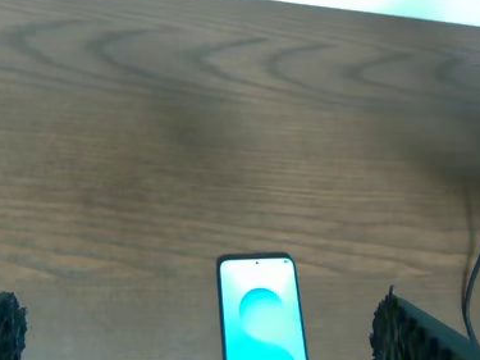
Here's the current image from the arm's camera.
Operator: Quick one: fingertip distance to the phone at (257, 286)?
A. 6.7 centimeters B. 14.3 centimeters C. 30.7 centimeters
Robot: C.
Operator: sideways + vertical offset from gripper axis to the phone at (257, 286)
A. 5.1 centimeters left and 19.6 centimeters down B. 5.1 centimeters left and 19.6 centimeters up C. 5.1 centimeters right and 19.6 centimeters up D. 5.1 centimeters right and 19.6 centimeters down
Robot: D.
